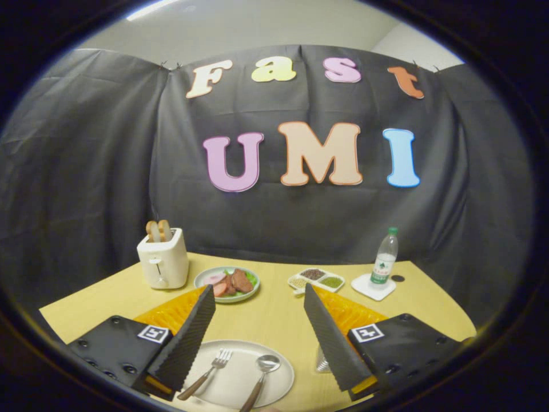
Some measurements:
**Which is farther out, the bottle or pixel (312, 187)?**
pixel (312, 187)

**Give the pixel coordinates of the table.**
(272, 320)

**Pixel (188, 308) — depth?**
around 0.092 m

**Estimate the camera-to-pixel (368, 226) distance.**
around 0.756 m

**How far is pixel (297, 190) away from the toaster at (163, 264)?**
around 0.606 m

